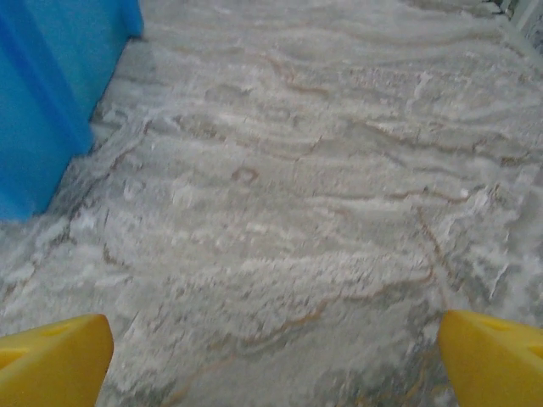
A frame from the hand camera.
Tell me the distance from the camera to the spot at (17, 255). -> Depth: 15.7 cm.
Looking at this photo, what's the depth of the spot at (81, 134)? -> Close to 18.4 cm.
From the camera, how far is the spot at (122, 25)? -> It's 25.5 cm away.
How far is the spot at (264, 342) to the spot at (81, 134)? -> Looks like 14.9 cm.
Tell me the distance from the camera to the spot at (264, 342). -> 13.7 cm from the camera.
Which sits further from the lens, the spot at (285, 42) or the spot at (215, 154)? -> The spot at (285, 42) is more distant.
